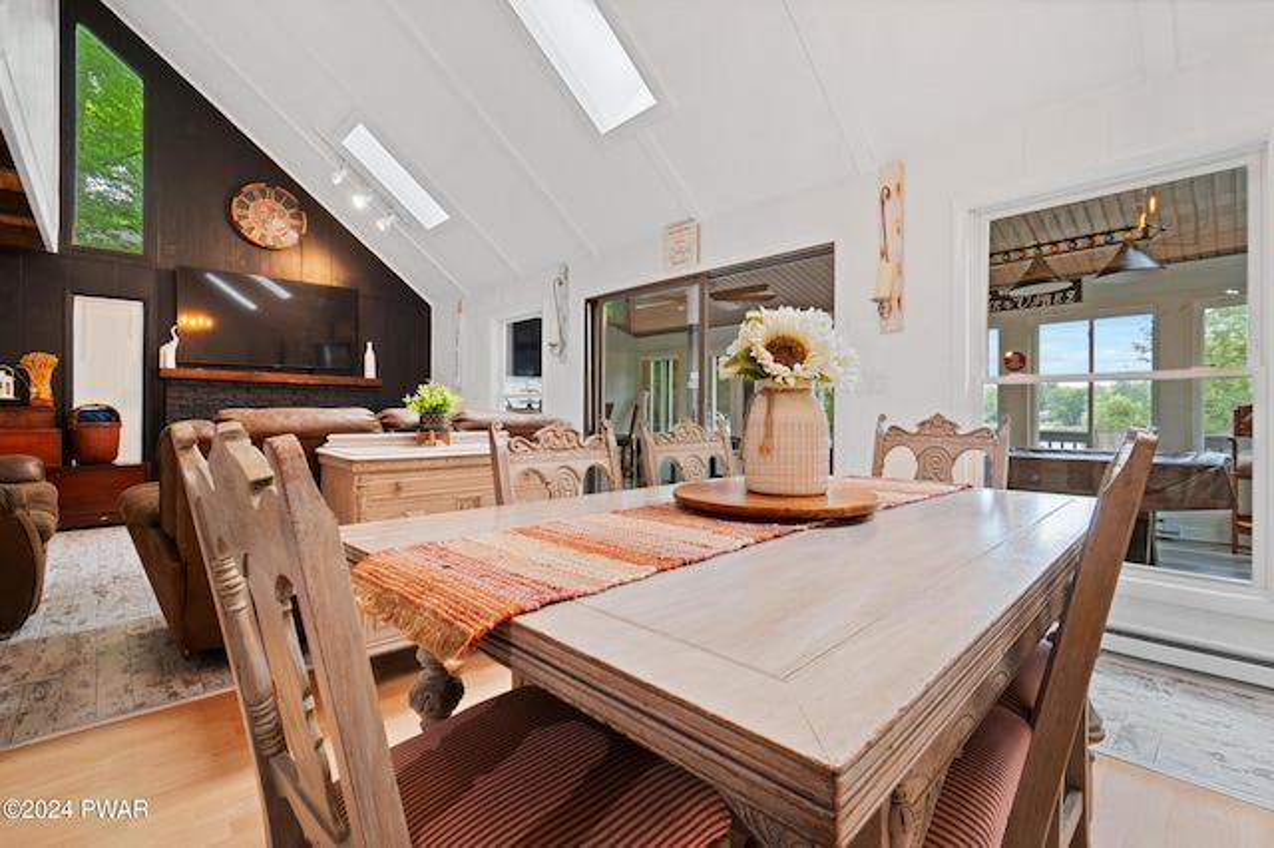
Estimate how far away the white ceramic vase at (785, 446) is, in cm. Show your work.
Edge pixels: (784, 386), (784, 496)
Real size: about 24.9 cm
Apparent size = 496 - 386 = 110 px
Focal length: about 590 px
Depth = focal length * real size / apparent size = 590 * 24.9 / 110 = 133.6 cm
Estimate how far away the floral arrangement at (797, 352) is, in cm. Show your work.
Edge pixels: (718, 362), (858, 362)
Real size: about 31.0 cm
Apparent size = 858 - 718 = 140 px
Depth = focal length * real size / apparent size = 590 * 31.0 / 140 = 130.6 cm
